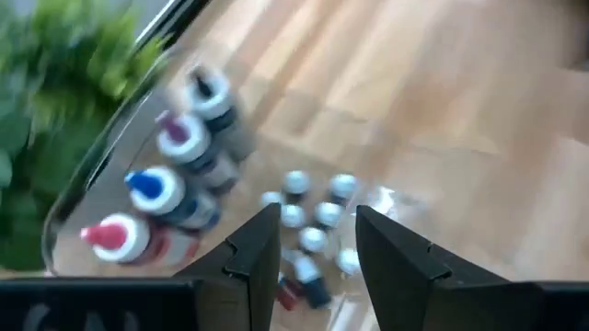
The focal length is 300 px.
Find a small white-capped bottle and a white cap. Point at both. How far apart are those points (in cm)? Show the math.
Small white-capped bottle: at (180, 206), depth ≈ 19.4 cm
White cap: at (328, 211), depth ≈ 22.5 cm
Offset in the image plane ≈ 9.9 cm
Depth offset = 22.5 - 19.4 = 3.1 cm
Total distance = sqrt(offset in the image plane^2 + depth offset^2) = sqrt(9.9^2 + 3.1^2) = 10.4 cm
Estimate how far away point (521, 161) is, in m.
0.277
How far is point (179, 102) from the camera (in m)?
0.311
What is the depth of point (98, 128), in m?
0.189
